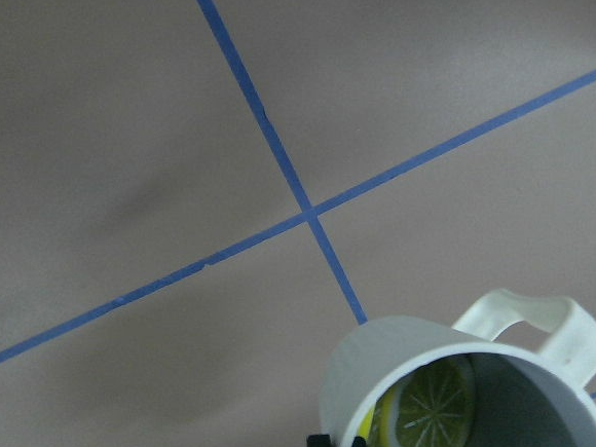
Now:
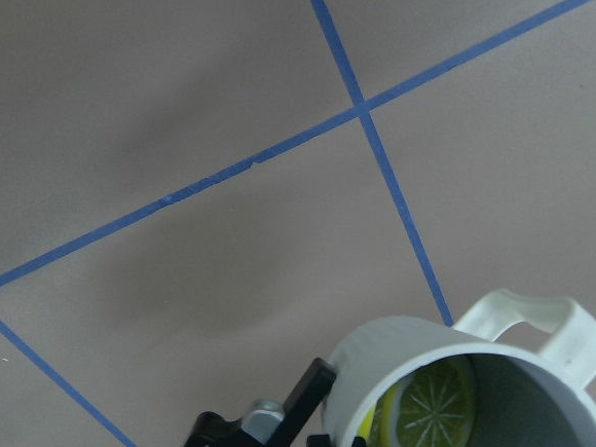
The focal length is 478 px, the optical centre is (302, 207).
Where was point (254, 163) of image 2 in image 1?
[206, 265]
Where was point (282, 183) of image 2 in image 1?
[234, 283]
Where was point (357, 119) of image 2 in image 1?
[305, 223]
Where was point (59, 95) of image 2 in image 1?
[12, 207]
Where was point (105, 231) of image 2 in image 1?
[57, 332]
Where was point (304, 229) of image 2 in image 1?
[257, 325]
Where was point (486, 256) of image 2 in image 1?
hidden
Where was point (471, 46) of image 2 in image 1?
[411, 157]
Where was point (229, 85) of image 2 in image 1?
[180, 196]
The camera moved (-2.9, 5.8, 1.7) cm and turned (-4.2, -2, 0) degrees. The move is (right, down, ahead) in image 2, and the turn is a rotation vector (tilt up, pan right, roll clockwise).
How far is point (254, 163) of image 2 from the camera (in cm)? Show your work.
In image 1: (206, 265)
Lens distortion: small
Corrected for the turn = (206, 265) rotated by (4.2, 2, 0) degrees = (224, 229)
Shift in y = 229 - 163 = 66 px
Pixels from centre = 229 - 207 = 22 px
Depth = (focal length * move down - pixels from centre * move ahead) / shift = (478 * 5.8 - 22 * 1.7) / 66 = (2772.4 - 37.4) / 66 = 2735 / 66 = 41.4 cm
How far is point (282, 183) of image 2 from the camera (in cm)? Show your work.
In image 1: (234, 283)
Lens distortion: small
Corrected for the turn = (234, 283) rotated by (4.2, 2, 0) degrees = (251, 247)
Shift in y = 247 - 183 = 64 px
Pixels from centre = 247 - 207 = 40 px
Depth = (focal length * move down - pixels from centre * move ahead) / shift = (478 * 5.8 - 40 * 1.7) / 64 = (2772.4 - 68) / 64 = 2704.4 / 64 = 42.3 cm
